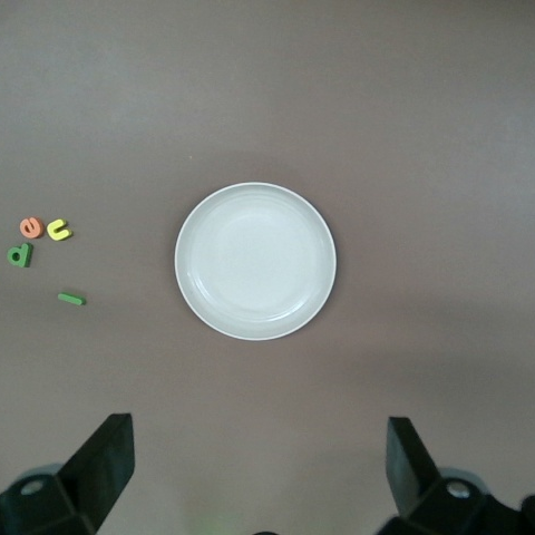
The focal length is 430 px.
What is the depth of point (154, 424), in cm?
60.6
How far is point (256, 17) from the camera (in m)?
0.50
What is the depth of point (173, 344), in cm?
58.2
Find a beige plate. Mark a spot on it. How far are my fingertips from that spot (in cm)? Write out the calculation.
Where the fingertips would meet: pixel (264, 426), depth ~ 16.4 cm
Beige plate: pixel (254, 262), depth ~ 55.4 cm
Ahead = object depth - fingertip depth = 55.4 - 16.4 = 39.0 cm
Right of the fingertips ~ -3.8 cm
Down from the fingertips ~ -6.8 cm
Straight-line distance = sqrt(ahead**2 + right**2 + down**2) = sqrt(39.0**2 + (-3.8)**2 + (-6.8)**2) = 39.8 cm
